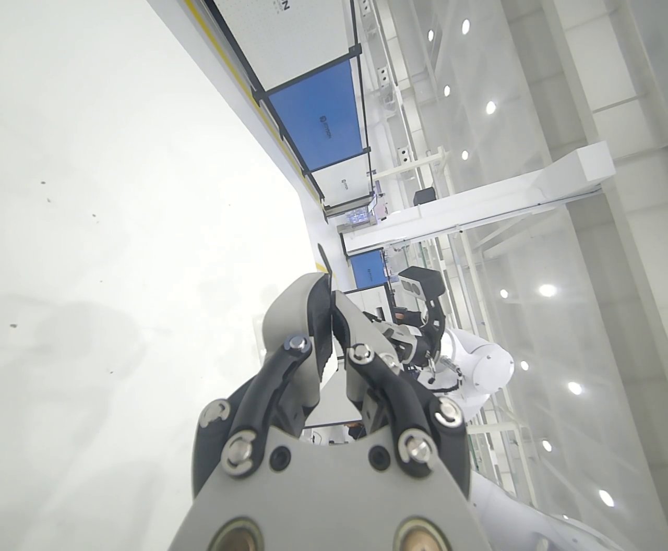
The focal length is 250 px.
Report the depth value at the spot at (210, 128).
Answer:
13.5 inches
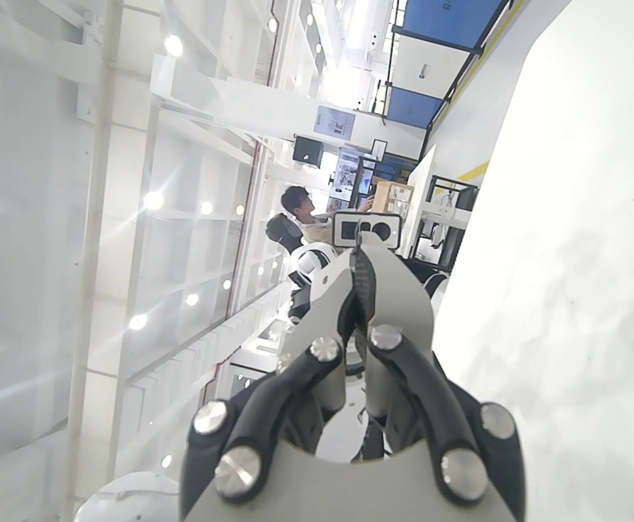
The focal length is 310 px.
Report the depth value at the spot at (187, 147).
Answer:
201.7 inches
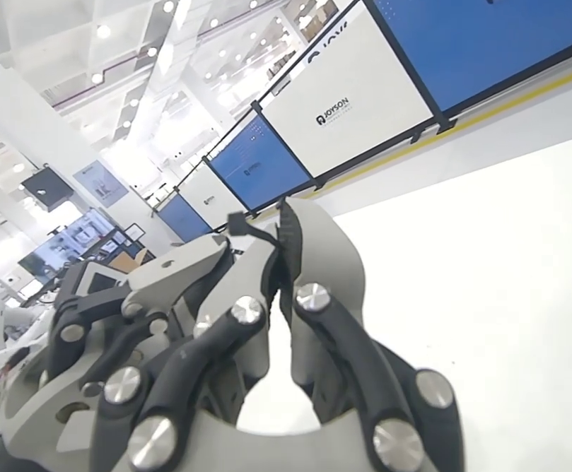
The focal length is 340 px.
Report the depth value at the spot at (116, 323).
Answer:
6.7 inches
